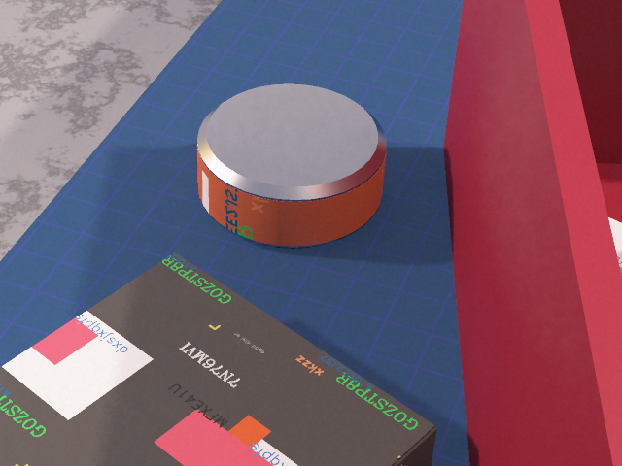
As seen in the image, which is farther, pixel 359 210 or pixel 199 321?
pixel 359 210

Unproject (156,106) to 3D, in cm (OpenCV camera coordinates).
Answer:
(-7.7, -6.4, 64.4)

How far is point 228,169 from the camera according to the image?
0.552m

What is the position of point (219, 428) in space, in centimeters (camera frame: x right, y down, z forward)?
(-3.2, 6.9, 44.9)

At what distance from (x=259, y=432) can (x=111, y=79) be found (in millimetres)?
1436

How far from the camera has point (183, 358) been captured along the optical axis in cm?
47.3

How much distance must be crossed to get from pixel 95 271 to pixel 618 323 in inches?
11.93

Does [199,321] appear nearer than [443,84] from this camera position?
Yes

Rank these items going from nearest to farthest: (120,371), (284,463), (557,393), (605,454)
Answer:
(605,454) < (557,393) < (284,463) < (120,371)

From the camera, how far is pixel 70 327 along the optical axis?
0.483 meters

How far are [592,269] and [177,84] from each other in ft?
1.263

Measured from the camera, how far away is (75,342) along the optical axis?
47.8 centimetres

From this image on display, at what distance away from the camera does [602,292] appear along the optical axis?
30.3cm

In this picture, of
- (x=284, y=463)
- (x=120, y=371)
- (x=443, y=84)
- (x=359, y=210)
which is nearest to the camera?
(x=284, y=463)

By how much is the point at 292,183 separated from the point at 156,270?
7.4cm

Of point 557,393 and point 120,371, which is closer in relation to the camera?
point 557,393

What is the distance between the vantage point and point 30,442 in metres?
0.441

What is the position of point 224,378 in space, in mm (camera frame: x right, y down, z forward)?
(-31, 53, 467)

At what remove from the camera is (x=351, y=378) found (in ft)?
1.540

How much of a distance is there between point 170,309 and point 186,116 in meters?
0.171

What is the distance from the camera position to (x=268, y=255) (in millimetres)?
563

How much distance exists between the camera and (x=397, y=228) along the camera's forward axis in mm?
580
